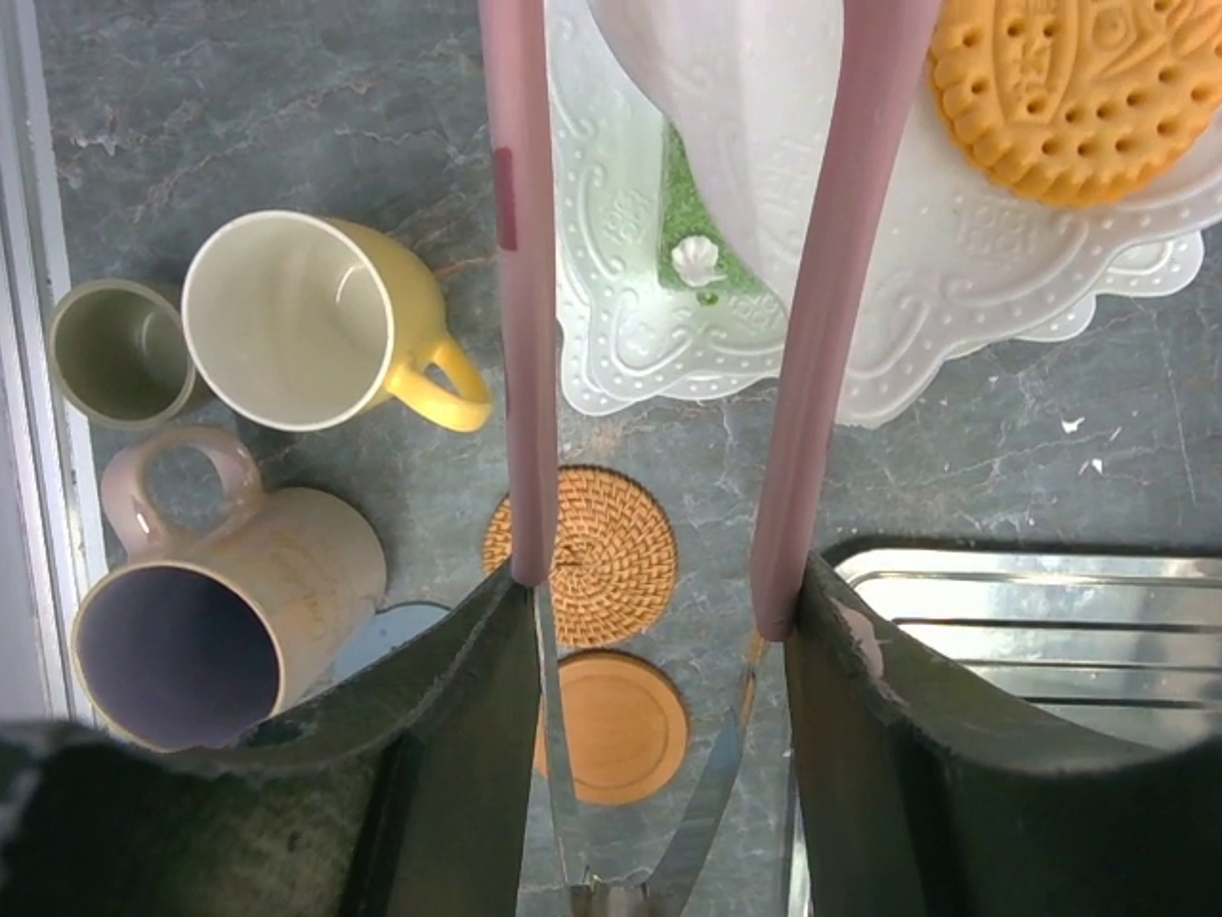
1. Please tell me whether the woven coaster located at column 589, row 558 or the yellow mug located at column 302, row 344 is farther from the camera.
The woven coaster
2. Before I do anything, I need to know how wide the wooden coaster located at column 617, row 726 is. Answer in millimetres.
67 mm
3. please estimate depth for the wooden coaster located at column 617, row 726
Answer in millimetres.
446 mm
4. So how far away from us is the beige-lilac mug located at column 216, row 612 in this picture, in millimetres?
391 mm
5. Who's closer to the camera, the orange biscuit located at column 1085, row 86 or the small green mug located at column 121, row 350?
The orange biscuit
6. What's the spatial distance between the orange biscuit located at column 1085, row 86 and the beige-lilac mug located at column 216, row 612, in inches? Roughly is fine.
16 in
